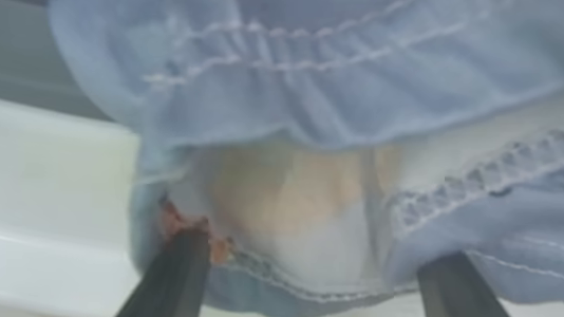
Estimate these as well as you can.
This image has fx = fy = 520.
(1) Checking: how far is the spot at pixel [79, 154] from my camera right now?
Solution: Looks like 4.5 in.
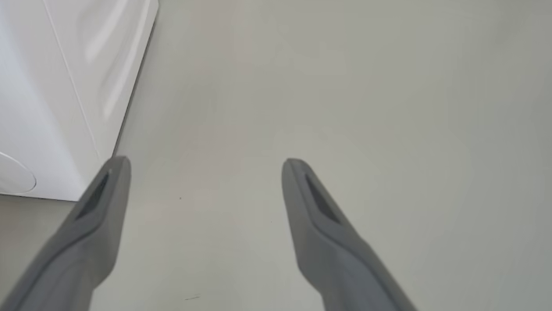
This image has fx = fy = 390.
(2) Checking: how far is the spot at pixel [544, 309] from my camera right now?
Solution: Looks like 17.2 in.
